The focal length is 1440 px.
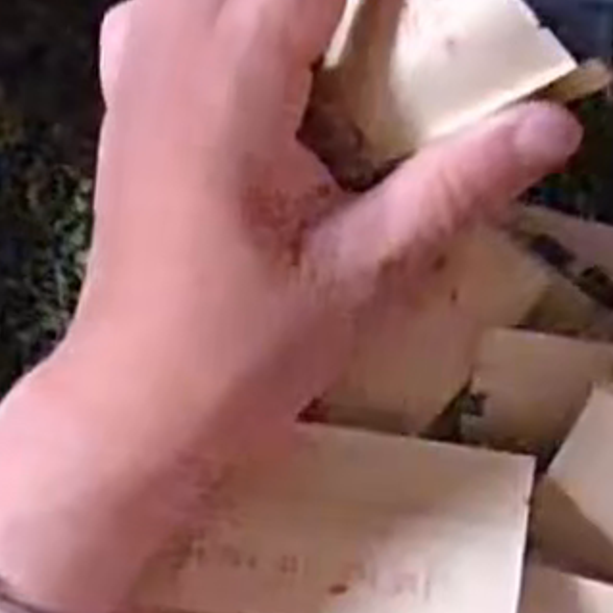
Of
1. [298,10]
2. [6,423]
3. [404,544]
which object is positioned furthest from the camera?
[404,544]

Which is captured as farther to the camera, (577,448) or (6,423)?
(577,448)

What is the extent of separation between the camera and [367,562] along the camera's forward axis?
36.8cm

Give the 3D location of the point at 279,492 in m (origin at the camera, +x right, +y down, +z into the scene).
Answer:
(-0.007, 0.048, 0.370)

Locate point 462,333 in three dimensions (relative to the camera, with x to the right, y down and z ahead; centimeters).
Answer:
(4.2, 0.7, 38.1)

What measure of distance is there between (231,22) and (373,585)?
0.148 m

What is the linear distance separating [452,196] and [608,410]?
89 mm

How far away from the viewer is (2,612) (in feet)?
1.052

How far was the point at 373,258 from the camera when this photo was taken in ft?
1.038

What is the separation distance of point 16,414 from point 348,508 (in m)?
0.090

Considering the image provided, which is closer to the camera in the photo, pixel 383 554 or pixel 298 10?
pixel 298 10

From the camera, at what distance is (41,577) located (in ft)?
1.048

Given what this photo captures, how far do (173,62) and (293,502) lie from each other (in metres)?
0.120

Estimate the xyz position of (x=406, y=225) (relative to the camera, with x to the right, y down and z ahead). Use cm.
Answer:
(2.2, -1.8, 31.5)

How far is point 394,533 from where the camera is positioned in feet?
1.214

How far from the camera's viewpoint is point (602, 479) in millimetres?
373

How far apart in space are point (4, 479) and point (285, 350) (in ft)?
0.229

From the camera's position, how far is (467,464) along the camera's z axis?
374 millimetres

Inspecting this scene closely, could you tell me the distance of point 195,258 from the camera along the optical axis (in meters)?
0.312

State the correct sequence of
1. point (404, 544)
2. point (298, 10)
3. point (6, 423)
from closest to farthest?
point (298, 10) < point (6, 423) < point (404, 544)

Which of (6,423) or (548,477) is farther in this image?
(548,477)

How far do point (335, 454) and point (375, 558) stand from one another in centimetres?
2.9

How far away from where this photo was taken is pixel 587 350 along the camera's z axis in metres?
0.384
